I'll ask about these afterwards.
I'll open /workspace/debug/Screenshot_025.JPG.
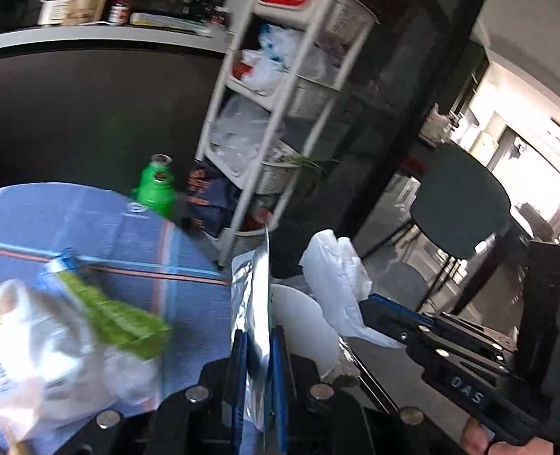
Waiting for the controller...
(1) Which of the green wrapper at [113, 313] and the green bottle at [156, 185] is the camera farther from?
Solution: green bottle
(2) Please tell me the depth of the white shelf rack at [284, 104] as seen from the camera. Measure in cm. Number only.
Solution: 76.1
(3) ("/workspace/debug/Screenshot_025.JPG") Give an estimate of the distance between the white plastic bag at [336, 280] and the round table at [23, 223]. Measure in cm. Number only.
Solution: 40.5
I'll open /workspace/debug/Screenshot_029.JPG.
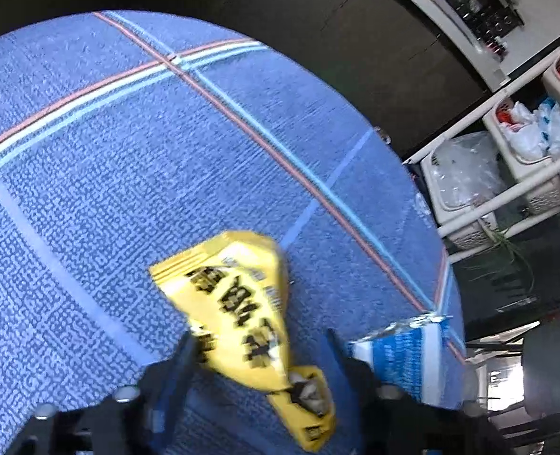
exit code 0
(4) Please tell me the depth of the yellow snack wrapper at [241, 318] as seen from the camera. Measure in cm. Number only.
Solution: 11.0
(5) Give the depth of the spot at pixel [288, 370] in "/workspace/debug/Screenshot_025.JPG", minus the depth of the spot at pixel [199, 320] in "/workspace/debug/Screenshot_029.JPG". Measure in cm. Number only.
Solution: -2.5
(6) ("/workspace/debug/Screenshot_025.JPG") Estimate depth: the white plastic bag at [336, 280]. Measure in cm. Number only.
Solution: 17.6
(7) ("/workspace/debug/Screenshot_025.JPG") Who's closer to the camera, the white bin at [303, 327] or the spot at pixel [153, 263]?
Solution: spot at pixel [153, 263]
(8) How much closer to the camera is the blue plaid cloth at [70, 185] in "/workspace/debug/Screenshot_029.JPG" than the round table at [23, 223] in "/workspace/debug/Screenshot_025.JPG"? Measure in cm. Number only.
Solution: 16.8
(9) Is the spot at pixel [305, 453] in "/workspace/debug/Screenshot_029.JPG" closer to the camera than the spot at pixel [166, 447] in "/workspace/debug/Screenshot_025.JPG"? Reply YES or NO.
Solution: NO
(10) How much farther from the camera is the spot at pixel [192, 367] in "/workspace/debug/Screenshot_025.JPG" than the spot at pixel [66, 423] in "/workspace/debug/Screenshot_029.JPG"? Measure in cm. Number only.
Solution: 19.8
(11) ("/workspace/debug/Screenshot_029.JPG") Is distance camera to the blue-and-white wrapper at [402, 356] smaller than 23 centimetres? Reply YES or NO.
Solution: YES
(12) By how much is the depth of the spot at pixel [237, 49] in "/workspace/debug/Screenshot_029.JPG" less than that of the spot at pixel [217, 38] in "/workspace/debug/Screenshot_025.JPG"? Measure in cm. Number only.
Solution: 74.5
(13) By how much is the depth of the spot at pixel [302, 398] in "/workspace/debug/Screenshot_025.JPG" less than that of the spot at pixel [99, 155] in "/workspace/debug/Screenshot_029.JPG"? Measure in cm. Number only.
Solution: 6.0
